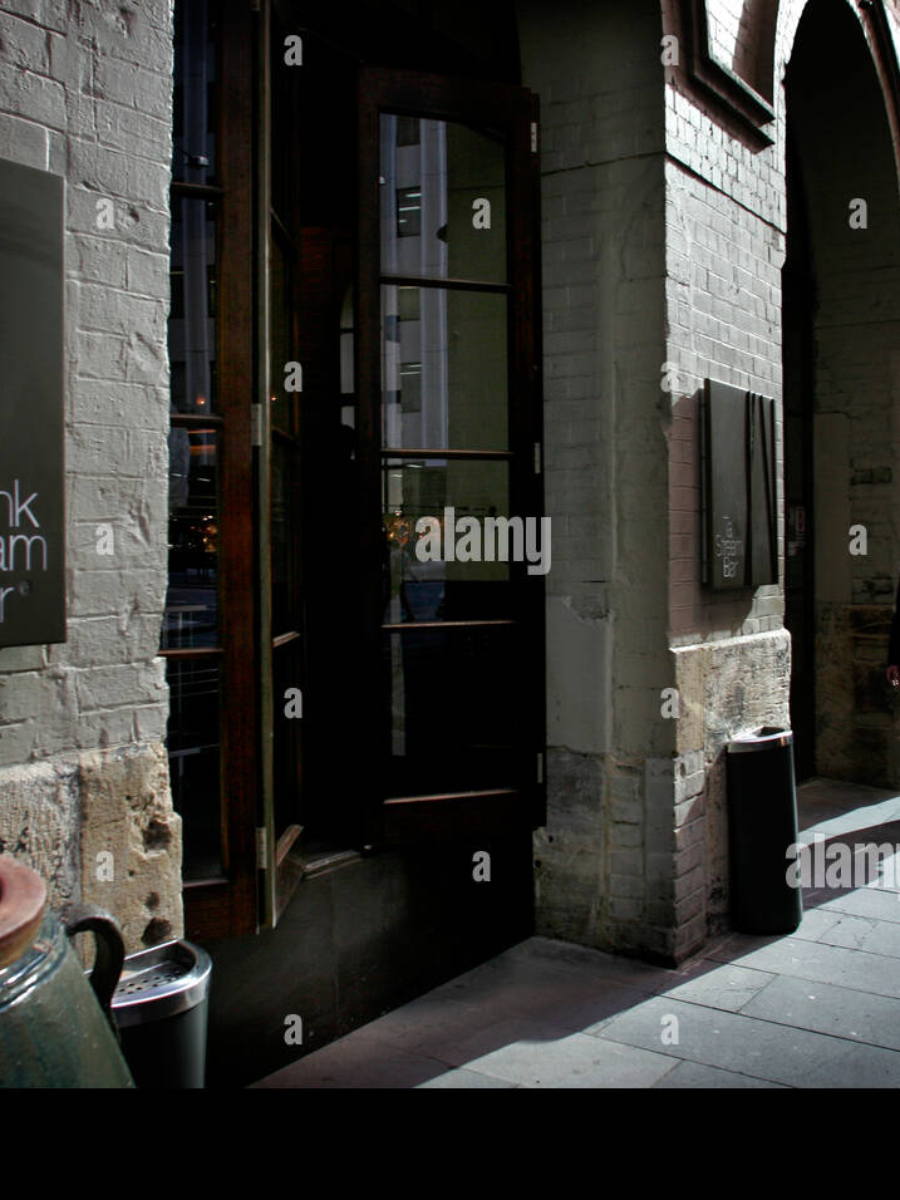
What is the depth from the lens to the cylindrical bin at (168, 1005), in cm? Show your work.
Opposite edges: (166, 942), (157, 1088)
Physical span across the line of sight ≈ 37.8 cm
Span in the image = sqrt((166 - 157)^2 + (1088 - 942)^2) = 146 px
Focal length ≈ 1140 px
Depth = focal length * physical span / span in the image = 1140 * 37.8 / 146 = 295.2 cm
